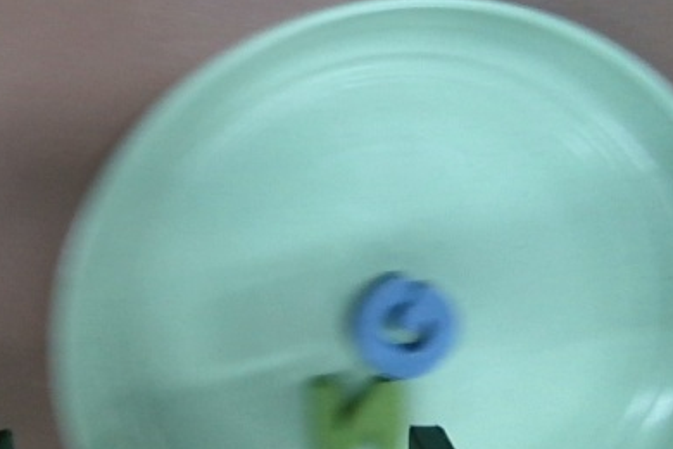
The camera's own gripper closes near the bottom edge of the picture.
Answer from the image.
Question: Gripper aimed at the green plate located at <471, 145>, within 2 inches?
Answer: No

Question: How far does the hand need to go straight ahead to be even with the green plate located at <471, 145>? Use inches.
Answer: 1.6 inches

